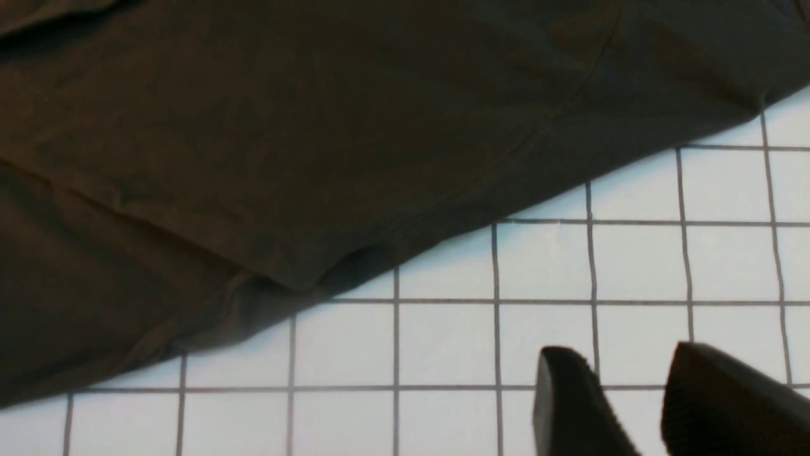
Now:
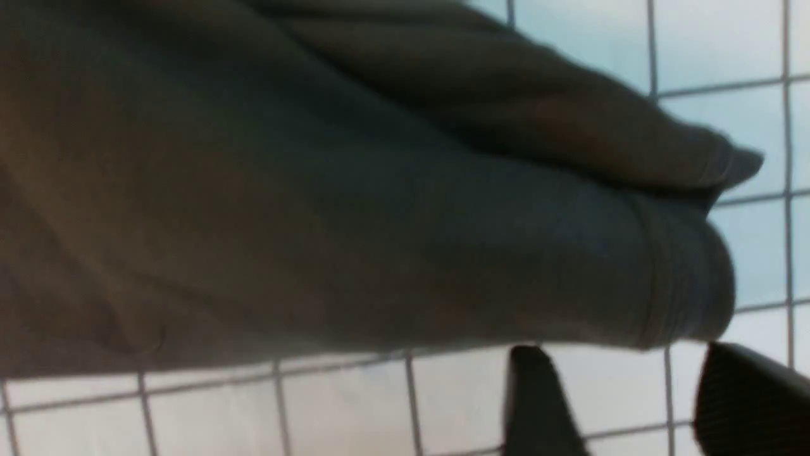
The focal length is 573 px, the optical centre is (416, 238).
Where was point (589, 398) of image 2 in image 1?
[697, 201]
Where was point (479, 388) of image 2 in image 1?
[619, 183]
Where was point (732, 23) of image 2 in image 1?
out of view
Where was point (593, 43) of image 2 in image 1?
out of view
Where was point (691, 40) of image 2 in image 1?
out of view
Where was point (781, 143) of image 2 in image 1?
out of view
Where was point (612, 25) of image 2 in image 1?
out of view
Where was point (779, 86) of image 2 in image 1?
out of view
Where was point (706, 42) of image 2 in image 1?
out of view
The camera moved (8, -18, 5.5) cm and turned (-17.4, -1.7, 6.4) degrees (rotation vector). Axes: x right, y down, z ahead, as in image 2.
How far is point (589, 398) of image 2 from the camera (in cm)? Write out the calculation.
In image 1: (697, 201)
Lens distortion: small
Corrected for the turn = (697, 201) rotated by (17.4, 1.7, -6.4) degrees = (725, -21)
Shift in y = -21 - 398 = -419 px
Pixels from centre = -21 - 238 = -259 px
Depth = (focal length * move down - pixels from centre * move ahead) / shift = (573 * (-18) - (-259) * 5.5) / (-419) = (-10314 - (-1424.5)) / (-419) = -8889.5 / (-419) = 21.2 cm
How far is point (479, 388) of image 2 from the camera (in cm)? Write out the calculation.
In image 1: (619, 183)
Lens distortion: small
Corrected for the turn = (619, 183) rotated by (17.4, 1.7, -6.4) degrees = (639, -32)
Shift in y = -32 - 388 = -420 px
Pixels from centre = -32 - 238 = -270 px
Depth = (focal length * move down - pixels from centre * move ahead) / shift = (573 * (-18) - (-270) * 5.5) / (-420) = (-10314 - (-1485)) / (-420) = -8829 / (-420) = 21.0 cm
